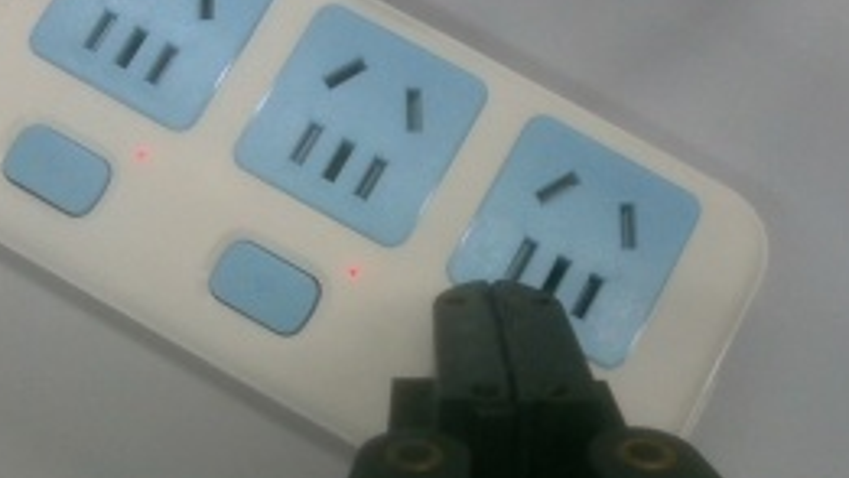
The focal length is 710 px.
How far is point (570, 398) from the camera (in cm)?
7.7
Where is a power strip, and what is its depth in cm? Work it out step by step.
Pixel: (258, 157)
Edges: (192, 349), (376, 1)
Size in pixels = √((376 - 192)² + (349 - 1)²) = 394 px
Actual size ≈ 7.0 cm
Depth = focal length × actual size / size in pixels = 710 × 7.0 / 394 = 12.6 cm
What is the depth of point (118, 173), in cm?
12.3
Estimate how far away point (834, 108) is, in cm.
15.7
